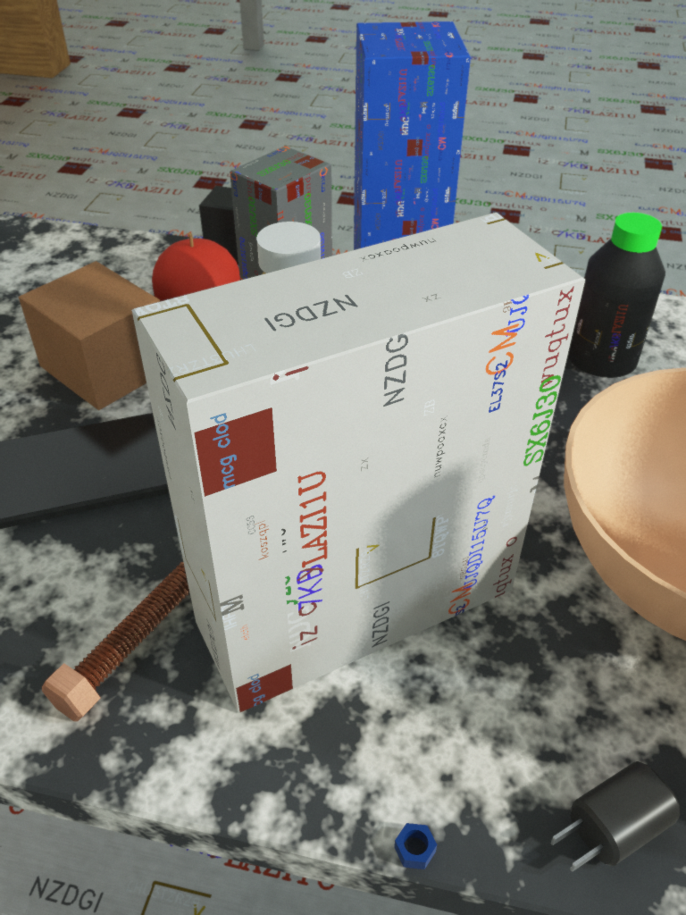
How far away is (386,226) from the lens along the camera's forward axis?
594 millimetres

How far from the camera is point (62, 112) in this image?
97.48 inches

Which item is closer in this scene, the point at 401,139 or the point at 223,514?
the point at 223,514

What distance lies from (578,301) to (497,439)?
0.231ft

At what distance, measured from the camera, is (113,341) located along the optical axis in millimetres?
566

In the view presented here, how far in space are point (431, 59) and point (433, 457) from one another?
292 mm

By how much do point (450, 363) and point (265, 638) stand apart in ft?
0.514

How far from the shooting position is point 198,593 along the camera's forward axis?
40.9 cm

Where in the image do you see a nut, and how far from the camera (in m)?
(421, 835), 0.373 m

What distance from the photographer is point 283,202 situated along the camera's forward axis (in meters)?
0.468

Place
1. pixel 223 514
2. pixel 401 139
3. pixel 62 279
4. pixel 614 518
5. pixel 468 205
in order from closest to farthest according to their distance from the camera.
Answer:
pixel 223 514 < pixel 614 518 < pixel 401 139 < pixel 62 279 < pixel 468 205

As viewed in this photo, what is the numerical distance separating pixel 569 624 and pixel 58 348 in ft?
1.249

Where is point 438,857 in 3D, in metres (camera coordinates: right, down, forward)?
(0.042, 0.177, 0.371)

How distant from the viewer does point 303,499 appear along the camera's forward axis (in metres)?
0.337

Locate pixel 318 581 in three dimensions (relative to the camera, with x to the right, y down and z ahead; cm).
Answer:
(-1.1, 5.6, 37.9)

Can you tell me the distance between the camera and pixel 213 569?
343 mm

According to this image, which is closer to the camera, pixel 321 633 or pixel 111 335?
pixel 321 633

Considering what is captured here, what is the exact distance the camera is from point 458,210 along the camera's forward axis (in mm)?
2049
